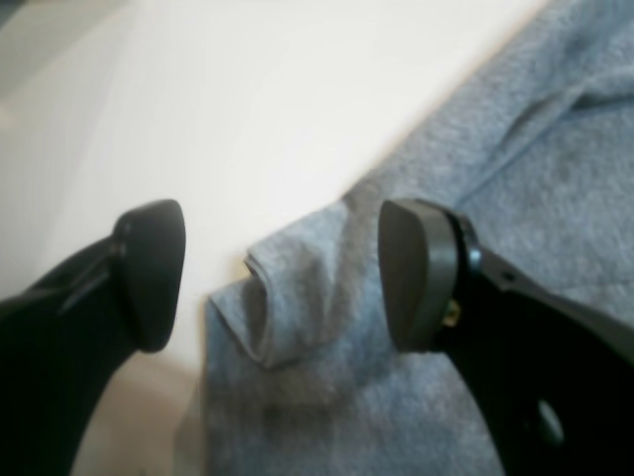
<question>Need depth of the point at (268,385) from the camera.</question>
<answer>about 21.1 centimetres</answer>
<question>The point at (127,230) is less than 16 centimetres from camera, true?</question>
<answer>yes</answer>
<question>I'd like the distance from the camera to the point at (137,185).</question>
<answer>about 25.5 centimetres</answer>
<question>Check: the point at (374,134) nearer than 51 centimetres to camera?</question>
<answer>yes</answer>
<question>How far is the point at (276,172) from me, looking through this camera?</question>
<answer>about 23.0 centimetres</answer>
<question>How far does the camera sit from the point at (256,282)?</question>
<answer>about 22.1 centimetres</answer>
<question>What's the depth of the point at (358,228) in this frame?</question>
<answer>about 21.0 centimetres</answer>
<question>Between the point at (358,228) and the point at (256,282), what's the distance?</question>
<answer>about 7.1 centimetres</answer>
